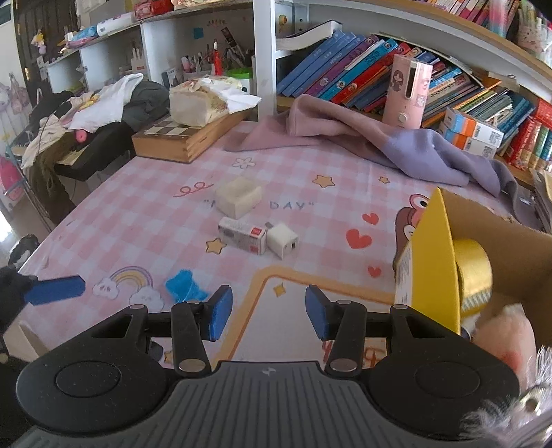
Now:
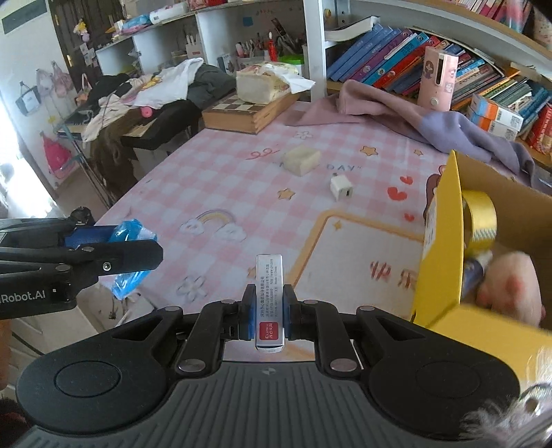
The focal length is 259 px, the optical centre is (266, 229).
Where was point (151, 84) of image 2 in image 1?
[89, 104]
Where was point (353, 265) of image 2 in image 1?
[298, 345]
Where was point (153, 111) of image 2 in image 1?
[87, 135]
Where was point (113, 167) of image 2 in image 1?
[48, 198]
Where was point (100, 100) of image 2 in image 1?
[41, 121]
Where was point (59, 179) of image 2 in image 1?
[12, 200]
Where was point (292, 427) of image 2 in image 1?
on the gripper
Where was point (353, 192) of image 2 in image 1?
[299, 242]
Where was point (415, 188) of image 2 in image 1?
[382, 228]
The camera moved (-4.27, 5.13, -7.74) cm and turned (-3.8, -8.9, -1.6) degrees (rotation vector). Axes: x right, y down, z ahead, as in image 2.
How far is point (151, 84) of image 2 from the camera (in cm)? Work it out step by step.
Match in image 1: (89, 104)
Lens distortion: too large to triangulate
Estimated depth ≈ 66.4 cm
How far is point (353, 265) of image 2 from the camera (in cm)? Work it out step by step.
Match in image 1: (298, 345)
Lens distortion: too large to triangulate
Estimated depth ≈ 29.8 cm
